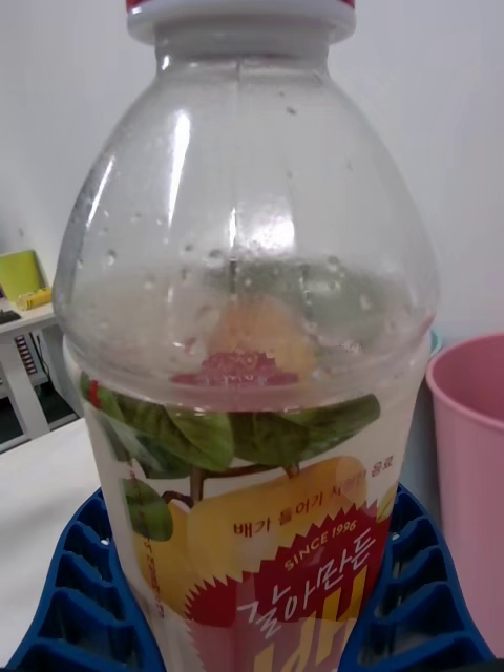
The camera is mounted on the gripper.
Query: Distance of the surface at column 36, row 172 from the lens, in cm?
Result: 136.7 centimeters.
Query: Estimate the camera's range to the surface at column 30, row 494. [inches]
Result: It's about 25.5 inches away.
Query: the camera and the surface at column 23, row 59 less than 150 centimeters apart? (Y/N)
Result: Y.
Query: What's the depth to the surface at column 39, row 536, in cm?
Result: Depth: 55.1 centimeters.
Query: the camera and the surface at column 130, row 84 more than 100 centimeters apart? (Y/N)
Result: N.
